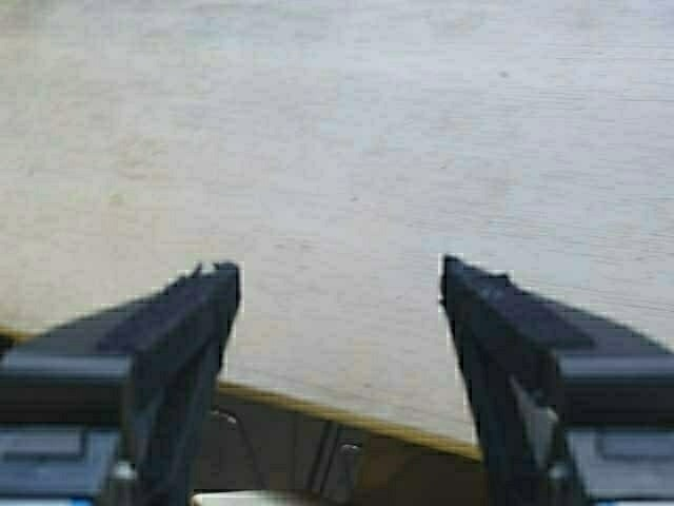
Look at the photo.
1. camera-to-point at x=553, y=85 minus camera-to-point at x=557, y=281? In cm, please.
9.7 centimeters behind.
2. i need the depth for the point at x=347, y=58
In cm, please.
Around 67.5 centimeters.
3. Camera distance of the point at x=144, y=64? In cm, please.
About 73.6 centimeters.
4. The point at x=481, y=163 is less than 110 centimeters from camera, true?
Yes
5. distance from camera to the point at x=347, y=342? In cm, please.
It's 52.9 centimeters away.
6. Tell me the distance from the camera to the point at x=54, y=75. In cm, please.
It's roughly 75.8 centimeters from the lens.
